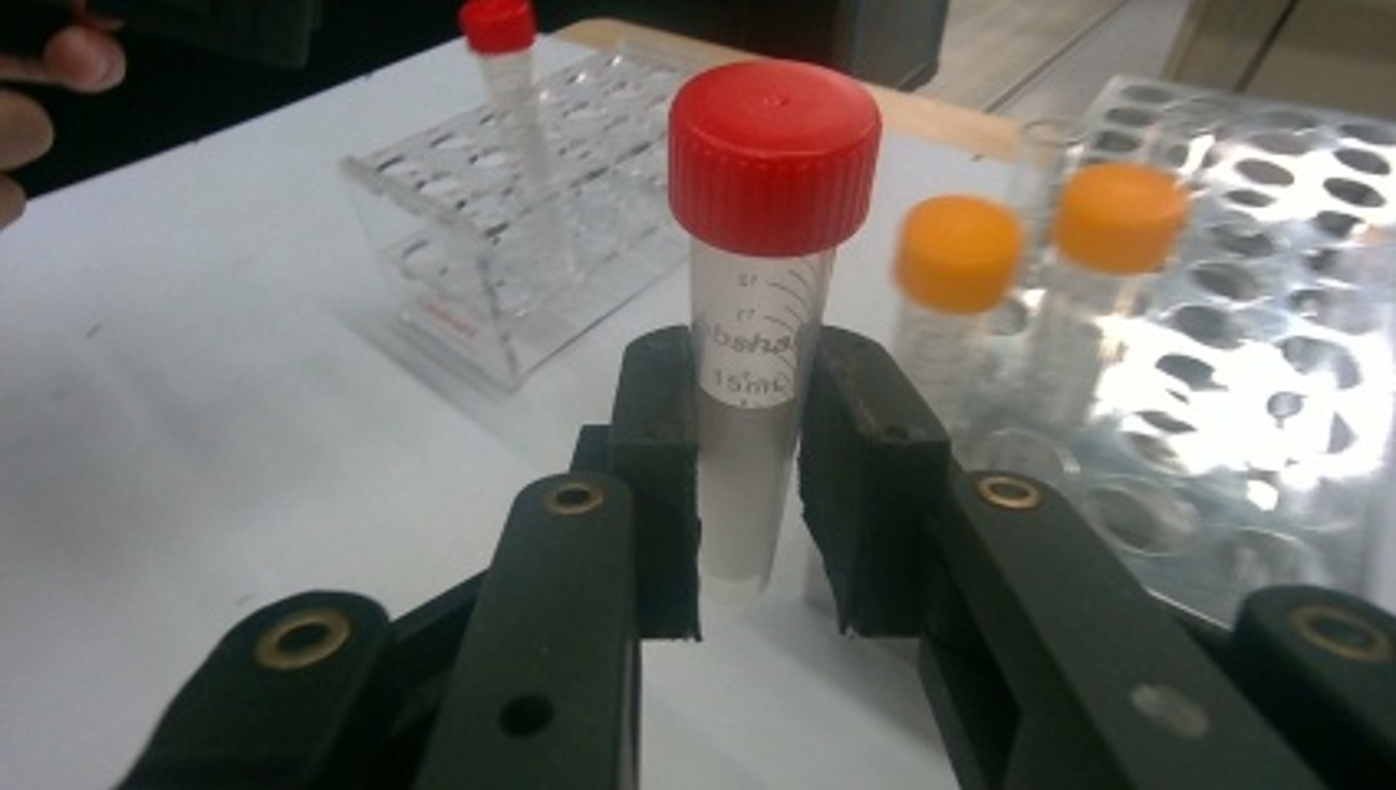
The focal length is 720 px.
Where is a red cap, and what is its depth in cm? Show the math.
Pixel: (772, 120)
Edges: (670, 158), (874, 158)
Size in pixels = 874 - 670 = 204 px
True size ~ 1.9 cm
Distance from the camera = focal length * true size / size in pixels = 720 * 1.9 / 204 = 6.7 cm
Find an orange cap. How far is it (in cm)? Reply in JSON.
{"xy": [1121, 215], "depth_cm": 12.3}
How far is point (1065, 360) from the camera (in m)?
0.155
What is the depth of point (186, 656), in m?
0.207
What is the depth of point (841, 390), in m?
0.086
